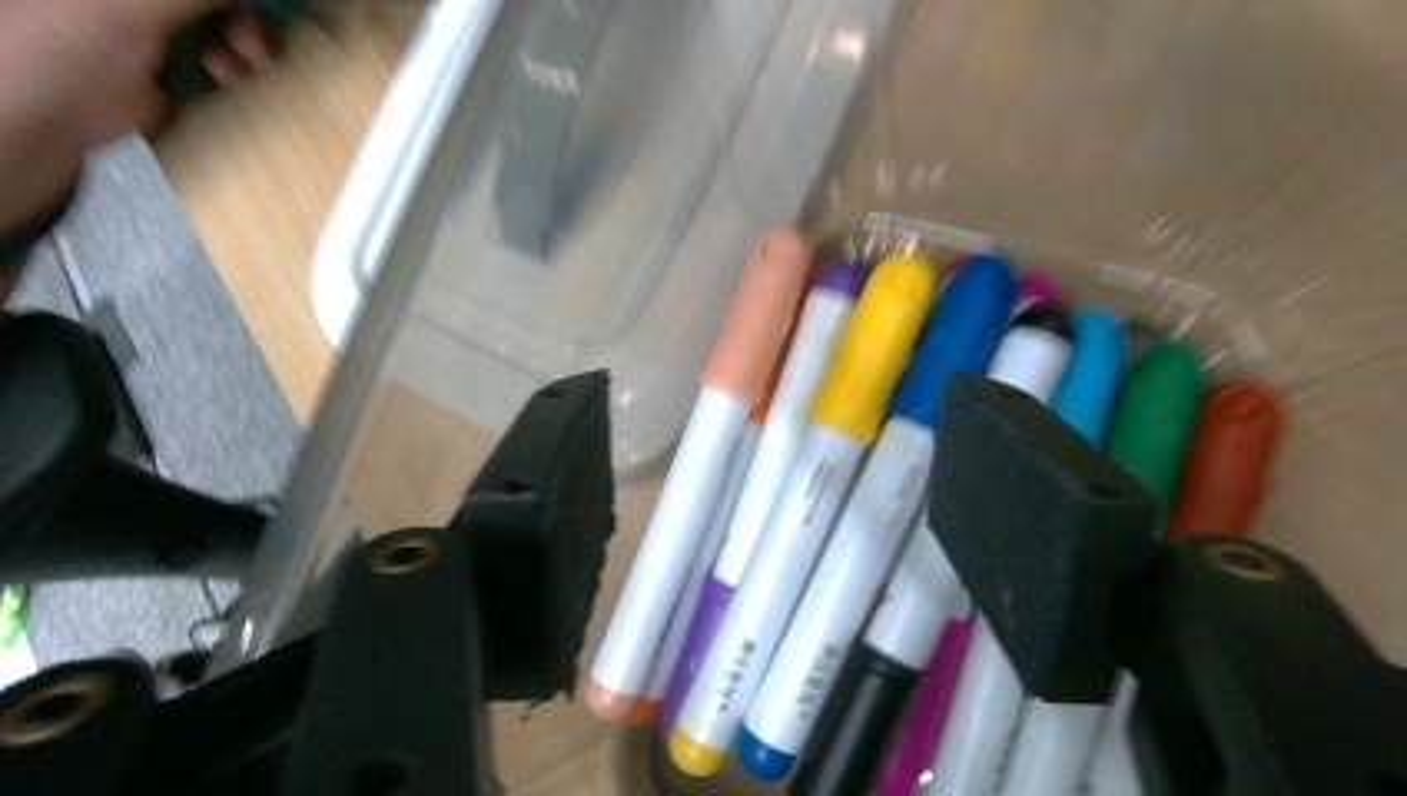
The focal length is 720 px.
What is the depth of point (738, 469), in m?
0.19
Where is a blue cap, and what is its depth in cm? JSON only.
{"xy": [970, 320], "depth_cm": 17.1}
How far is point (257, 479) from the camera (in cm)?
108.4
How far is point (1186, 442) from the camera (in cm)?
16.6
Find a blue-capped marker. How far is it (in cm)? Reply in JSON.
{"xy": [881, 515], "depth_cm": 17.4}
